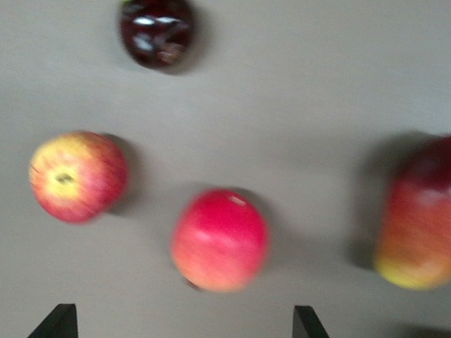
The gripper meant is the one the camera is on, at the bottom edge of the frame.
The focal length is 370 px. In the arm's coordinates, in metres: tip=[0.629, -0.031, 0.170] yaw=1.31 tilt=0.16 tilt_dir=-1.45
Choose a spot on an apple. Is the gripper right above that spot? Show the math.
Apple: at (77, 170)
Going straight down, the gripper lands at: (214, 251)
Error right in the picture ~ -0.104 m
Error up in the picture ~ 0.058 m
Picture right, in the arm's axes = (cos(yaw), sin(yaw)) = (cos(1.31), sin(1.31)) = (0.258, 0.966)
Picture up, in the arm's axes = (-sin(yaw), cos(yaw)) = (-0.966, 0.258)
Move = error right * picture right + error up * picture up = -0.104 * (0.258, 0.966) + 0.058 * (-0.966, 0.258) = (-0.083, -0.085) m
New position = tip + move = (0.629, -0.031) + (-0.083, -0.085) = (0.546, -0.116) m
Length of the move = sqrt((-0.083)**2 + (-0.085)**2) = 0.119 m
Lined up (within 0.02 m)? 0.119 >= 0.02, so no
